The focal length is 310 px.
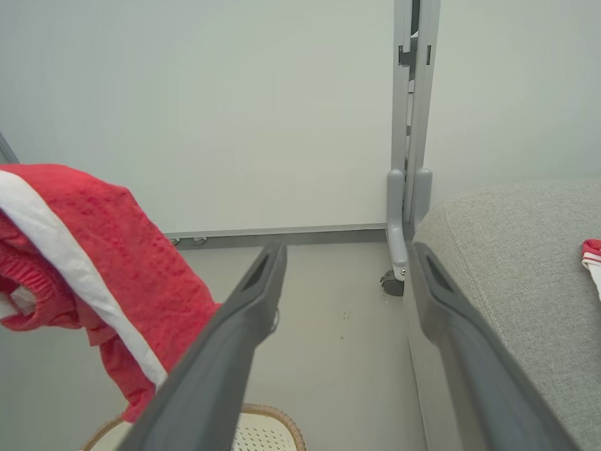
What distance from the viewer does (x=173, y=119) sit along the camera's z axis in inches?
28.66

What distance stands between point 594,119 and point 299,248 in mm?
773

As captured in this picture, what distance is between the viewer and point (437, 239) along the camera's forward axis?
39.4cm

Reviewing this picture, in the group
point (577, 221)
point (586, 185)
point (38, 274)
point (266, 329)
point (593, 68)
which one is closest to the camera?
point (266, 329)

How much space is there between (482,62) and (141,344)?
713 mm

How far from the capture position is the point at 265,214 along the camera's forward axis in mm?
849

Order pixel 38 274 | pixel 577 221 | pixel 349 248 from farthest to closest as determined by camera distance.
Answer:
1. pixel 349 248
2. pixel 577 221
3. pixel 38 274

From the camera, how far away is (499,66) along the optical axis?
566mm

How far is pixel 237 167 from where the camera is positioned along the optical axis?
77.7cm

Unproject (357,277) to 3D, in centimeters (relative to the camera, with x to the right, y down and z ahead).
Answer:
(14.4, 13.3, 77.0)

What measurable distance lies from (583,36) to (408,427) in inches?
30.88

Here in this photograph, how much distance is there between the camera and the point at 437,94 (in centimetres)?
61.4

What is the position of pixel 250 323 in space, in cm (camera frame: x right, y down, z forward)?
(-1.3, 2.6, 8.2)

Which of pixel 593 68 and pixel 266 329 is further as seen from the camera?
pixel 593 68

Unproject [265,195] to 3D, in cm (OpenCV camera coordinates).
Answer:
(-8.8, -7.7, 81.5)

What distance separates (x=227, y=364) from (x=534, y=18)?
29.75 inches

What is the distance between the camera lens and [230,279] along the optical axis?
0.843m

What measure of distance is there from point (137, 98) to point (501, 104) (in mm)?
790

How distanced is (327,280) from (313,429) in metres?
0.337

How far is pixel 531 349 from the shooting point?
22.8cm

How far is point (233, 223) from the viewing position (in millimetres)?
880

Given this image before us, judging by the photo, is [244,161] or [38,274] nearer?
[38,274]

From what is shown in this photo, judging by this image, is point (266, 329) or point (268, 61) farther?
point (268, 61)
